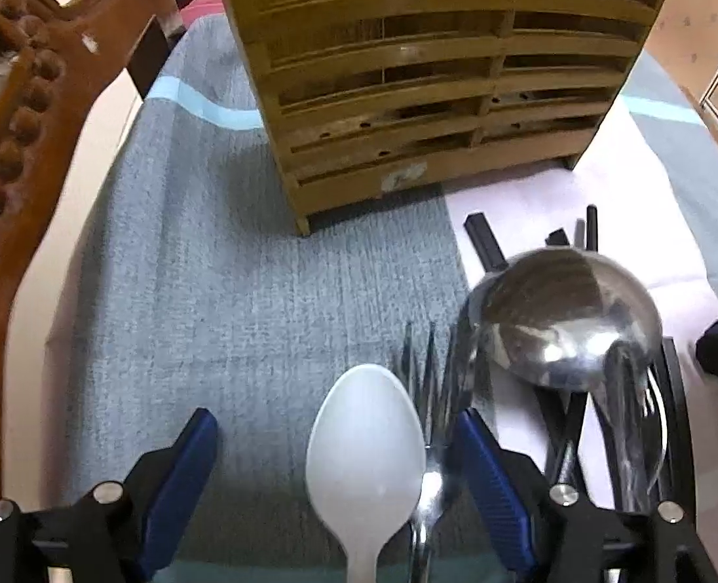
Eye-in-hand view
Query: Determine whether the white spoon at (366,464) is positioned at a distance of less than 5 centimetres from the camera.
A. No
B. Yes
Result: A. No
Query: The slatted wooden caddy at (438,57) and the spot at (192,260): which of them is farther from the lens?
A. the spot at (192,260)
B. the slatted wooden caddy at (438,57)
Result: A. the spot at (192,260)
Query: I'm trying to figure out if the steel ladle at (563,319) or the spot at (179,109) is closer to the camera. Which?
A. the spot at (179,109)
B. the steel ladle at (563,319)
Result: B. the steel ladle at (563,319)
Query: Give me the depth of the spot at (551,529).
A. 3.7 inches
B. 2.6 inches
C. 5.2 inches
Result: B. 2.6 inches
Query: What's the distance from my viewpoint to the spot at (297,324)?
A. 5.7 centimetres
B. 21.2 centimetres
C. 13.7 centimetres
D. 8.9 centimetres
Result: C. 13.7 centimetres
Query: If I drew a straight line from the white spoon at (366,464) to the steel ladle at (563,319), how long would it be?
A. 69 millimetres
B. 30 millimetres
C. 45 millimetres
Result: A. 69 millimetres
